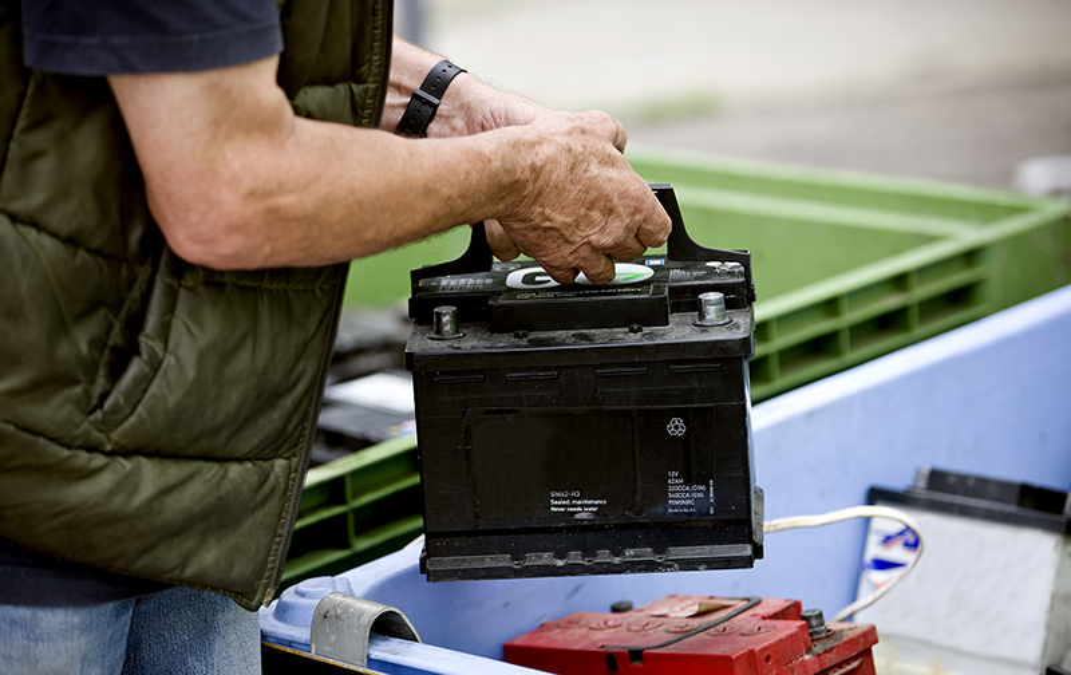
1. How far off is point [629, 481] from whoever took this picture?
A: 2 ft B: 4 ft
B: 4 ft
2. How far off is the white cable at [844, 517] from whoever took this picture?
A: 10 ft B: 5 ft C: 7 ft D: 14 ft
B: 5 ft
3. What's the z-distance of the black wristwatch at [427, 99] from the camera?
A: 4 ft B: 8 ft C: 34 ft D: 17 ft
A: 4 ft
4. Is point [40, 516] nearer the camera than the car battery at [585, 414], or is it the reverse?
A: point [40, 516] B: the car battery at [585, 414]
A: point [40, 516]
5. Camera-to-battery carrying handle at [672, 248] range?
A: 1 ft B: 8 ft C: 2 ft D: 4 ft
D: 4 ft
6. Of the two, point [700, 279] and point [174, 60], which one is farther back?
A: point [700, 279] B: point [174, 60]
A: point [700, 279]
